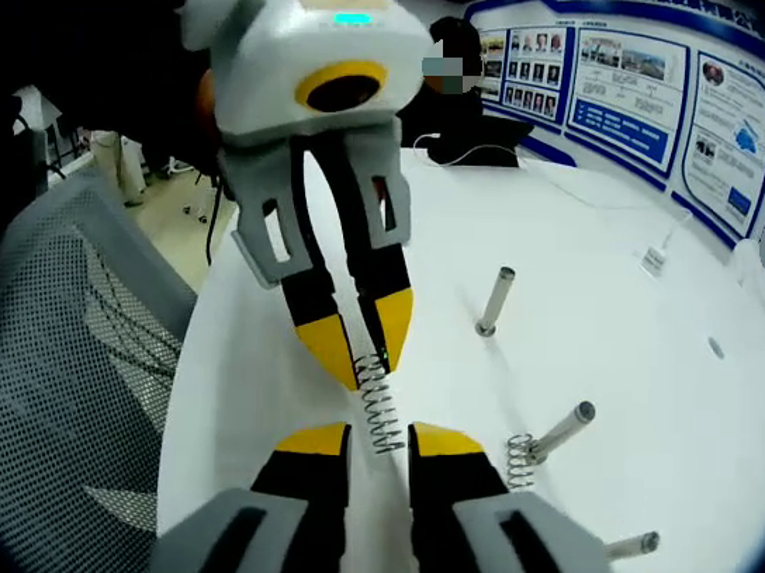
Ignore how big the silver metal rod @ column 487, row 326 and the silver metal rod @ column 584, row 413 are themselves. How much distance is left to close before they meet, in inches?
3.7
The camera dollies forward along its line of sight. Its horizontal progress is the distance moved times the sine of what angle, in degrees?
50
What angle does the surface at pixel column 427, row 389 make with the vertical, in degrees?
90
